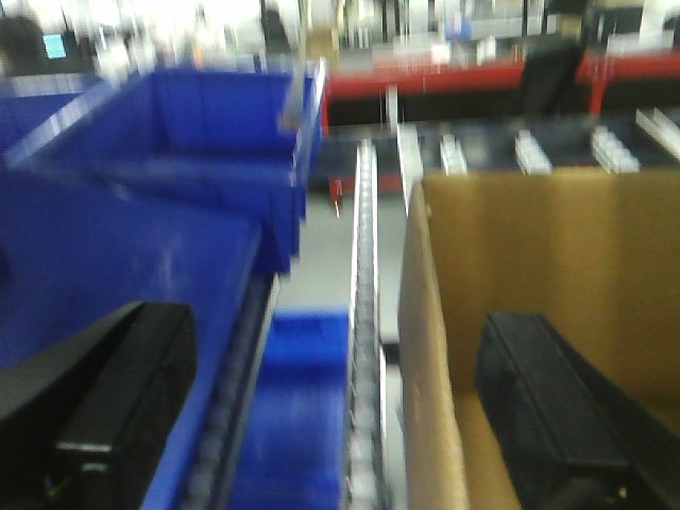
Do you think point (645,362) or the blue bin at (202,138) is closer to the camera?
Point (645,362)
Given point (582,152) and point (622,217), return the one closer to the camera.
Point (622,217)
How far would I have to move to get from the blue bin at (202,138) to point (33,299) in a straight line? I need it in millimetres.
468 mm
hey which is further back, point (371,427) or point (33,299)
Point (33,299)
